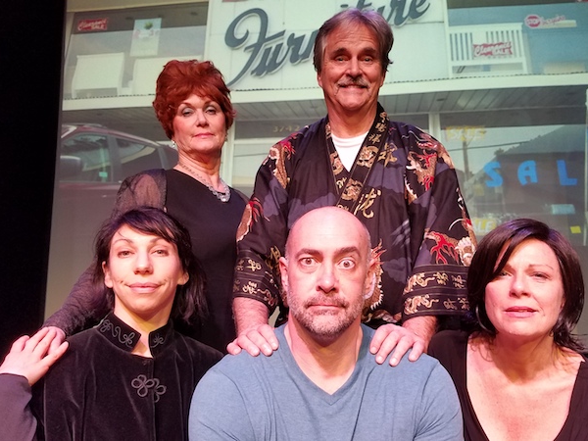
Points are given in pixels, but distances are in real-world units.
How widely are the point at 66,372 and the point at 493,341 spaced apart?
100 cm

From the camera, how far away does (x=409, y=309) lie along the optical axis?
1.51 m

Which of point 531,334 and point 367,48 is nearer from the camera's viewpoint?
point 531,334

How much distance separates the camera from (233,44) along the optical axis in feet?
10.8

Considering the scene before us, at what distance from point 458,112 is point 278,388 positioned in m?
2.27

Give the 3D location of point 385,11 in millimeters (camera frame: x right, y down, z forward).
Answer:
(485, -1106, 3162)

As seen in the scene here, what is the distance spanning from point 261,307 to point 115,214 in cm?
50

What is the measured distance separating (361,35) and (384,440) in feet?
3.36

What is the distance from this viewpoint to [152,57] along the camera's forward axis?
11.2 ft

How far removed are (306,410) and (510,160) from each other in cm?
223

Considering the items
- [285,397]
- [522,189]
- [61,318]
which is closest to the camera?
[285,397]

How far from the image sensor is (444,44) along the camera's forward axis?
123 inches

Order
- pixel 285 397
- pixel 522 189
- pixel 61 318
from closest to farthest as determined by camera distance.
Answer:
1. pixel 285 397
2. pixel 61 318
3. pixel 522 189

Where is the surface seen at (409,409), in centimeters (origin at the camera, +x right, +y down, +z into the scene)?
(23, 38, 119)

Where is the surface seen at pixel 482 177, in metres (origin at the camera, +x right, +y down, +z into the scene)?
(0.97, -0.22, 3.04)

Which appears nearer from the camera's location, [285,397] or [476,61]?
[285,397]

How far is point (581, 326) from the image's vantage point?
9.48 ft

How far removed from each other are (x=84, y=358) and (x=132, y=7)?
263 cm

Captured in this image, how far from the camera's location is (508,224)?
4.62 feet

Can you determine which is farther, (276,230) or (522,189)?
(522,189)

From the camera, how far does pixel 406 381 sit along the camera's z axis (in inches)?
48.4

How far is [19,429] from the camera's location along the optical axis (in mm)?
1282

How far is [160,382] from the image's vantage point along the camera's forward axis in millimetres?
1414
